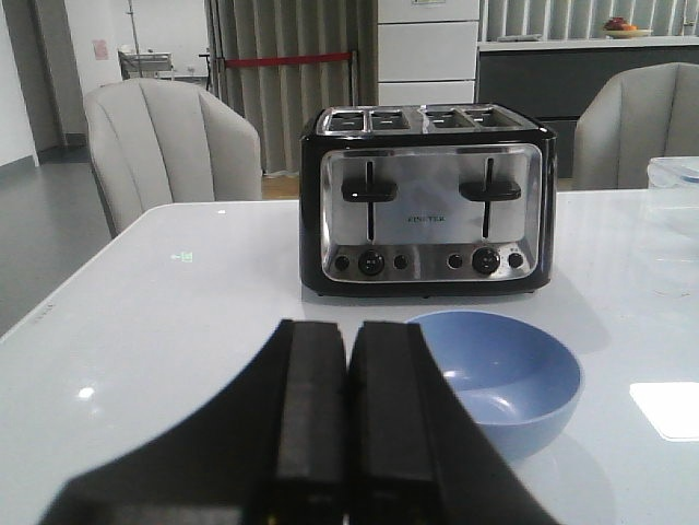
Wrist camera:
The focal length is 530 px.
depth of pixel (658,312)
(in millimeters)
Around 537 mm
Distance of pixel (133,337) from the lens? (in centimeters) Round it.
Around 52 cm
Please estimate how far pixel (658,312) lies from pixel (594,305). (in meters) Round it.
Around 0.06 m
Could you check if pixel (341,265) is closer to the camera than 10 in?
No
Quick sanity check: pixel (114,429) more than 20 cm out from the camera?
Yes
